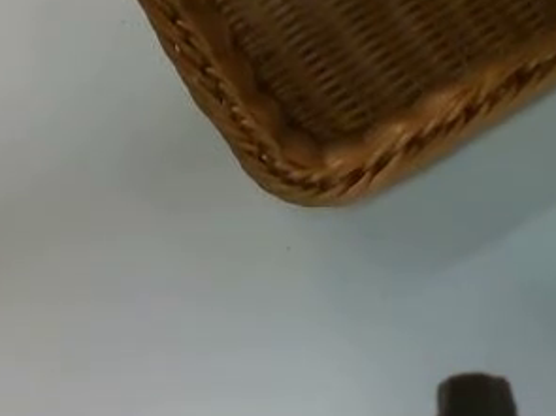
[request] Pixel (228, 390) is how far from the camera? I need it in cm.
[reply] About 48.3 cm.
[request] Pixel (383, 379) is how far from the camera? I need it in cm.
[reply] About 48.1 cm.
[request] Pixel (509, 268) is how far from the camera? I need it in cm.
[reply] About 49.3 cm.
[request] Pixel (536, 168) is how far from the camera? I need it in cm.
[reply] About 50.7 cm.
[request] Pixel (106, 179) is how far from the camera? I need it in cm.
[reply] About 51.6 cm.
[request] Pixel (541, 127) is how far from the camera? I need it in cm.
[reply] About 51.3 cm.
